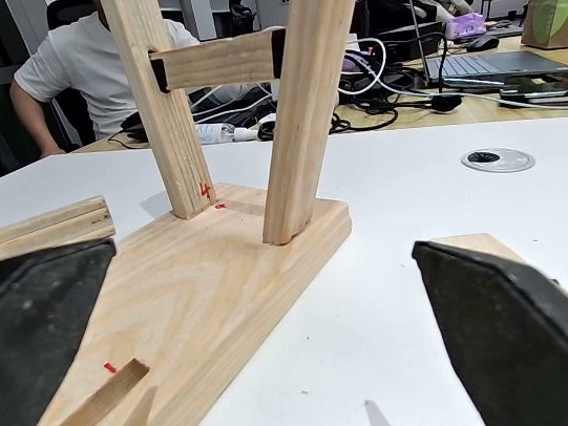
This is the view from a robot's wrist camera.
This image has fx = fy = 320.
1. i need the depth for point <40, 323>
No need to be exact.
Around 0.06 meters
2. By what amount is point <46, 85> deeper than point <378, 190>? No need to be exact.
Around 0.80 meters
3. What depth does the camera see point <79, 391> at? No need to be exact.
Around 0.13 meters
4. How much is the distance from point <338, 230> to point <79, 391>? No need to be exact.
Around 0.18 meters
